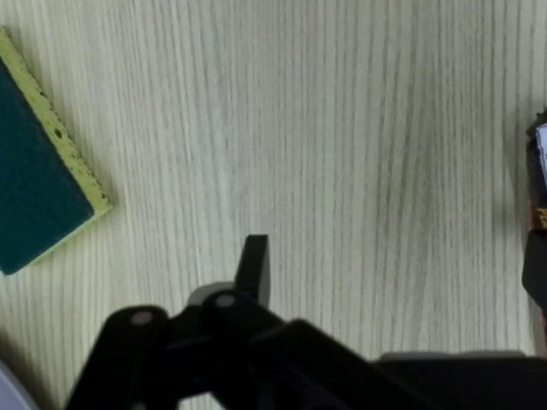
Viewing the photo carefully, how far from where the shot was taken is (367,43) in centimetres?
19.1

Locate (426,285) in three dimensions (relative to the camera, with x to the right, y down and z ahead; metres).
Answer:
(0.065, 0.034, 0.198)

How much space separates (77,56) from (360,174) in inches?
5.93

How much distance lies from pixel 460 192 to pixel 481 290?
4.1 centimetres

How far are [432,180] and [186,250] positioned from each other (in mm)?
120

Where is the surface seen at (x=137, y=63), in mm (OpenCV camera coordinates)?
(-64, -67, 229)

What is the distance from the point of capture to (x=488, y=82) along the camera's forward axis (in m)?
0.177

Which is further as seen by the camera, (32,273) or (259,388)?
(32,273)

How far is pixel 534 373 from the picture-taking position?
3.55 inches

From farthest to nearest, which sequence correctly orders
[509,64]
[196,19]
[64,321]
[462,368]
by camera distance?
[64,321], [196,19], [509,64], [462,368]

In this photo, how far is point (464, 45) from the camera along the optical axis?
0.178 metres

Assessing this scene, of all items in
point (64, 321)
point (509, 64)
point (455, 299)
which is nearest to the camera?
point (509, 64)

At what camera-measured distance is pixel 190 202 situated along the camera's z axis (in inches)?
9.10

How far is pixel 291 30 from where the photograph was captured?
20.1 centimetres

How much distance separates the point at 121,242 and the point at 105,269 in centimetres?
1.9

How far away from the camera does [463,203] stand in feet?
0.613

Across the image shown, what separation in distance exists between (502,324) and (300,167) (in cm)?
10.6

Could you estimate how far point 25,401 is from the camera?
0.901 feet

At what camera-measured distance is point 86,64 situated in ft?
0.784

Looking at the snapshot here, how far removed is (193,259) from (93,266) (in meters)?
0.059

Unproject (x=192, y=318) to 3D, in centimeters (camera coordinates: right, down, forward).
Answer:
(-2.0, 2.8, 11.8)

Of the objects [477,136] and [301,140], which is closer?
[477,136]

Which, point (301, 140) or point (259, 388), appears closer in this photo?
point (259, 388)
